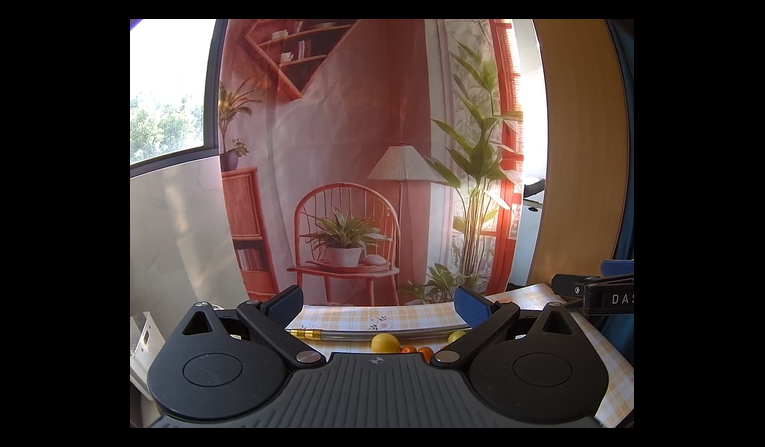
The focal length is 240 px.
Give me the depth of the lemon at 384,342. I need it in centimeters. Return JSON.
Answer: {"result_cm": 46.1}
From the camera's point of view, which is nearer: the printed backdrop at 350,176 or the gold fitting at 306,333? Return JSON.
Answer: {"result": "gold fitting"}
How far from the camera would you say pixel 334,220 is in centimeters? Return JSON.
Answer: {"result_cm": 87.3}
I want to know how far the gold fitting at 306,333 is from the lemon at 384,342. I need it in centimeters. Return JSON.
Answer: {"result_cm": 19.5}
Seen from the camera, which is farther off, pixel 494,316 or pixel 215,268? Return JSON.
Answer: {"result": "pixel 215,268"}
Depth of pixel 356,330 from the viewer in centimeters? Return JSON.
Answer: {"result_cm": 56.2}
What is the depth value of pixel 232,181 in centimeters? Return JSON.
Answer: {"result_cm": 82.5}
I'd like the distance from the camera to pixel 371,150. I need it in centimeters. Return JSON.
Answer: {"result_cm": 77.8}
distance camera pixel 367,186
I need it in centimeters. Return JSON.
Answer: {"result_cm": 82.3}
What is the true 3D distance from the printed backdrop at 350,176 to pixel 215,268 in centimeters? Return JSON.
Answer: {"result_cm": 92.5}
